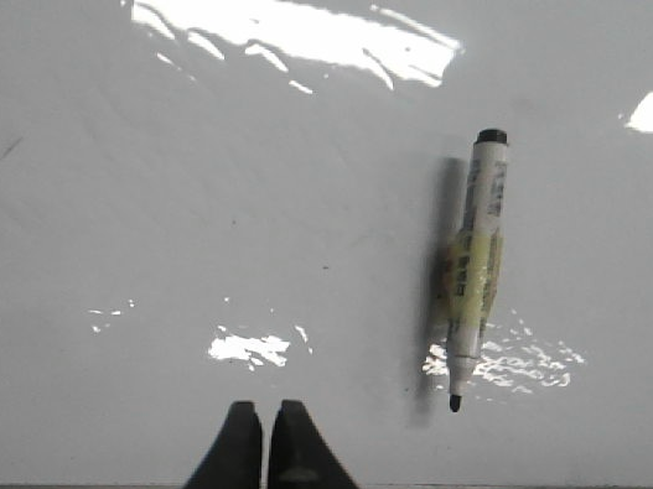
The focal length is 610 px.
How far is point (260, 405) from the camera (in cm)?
27.2
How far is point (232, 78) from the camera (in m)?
0.27
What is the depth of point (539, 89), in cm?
31.5
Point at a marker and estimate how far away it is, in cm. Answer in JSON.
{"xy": [473, 254], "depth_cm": 27.7}
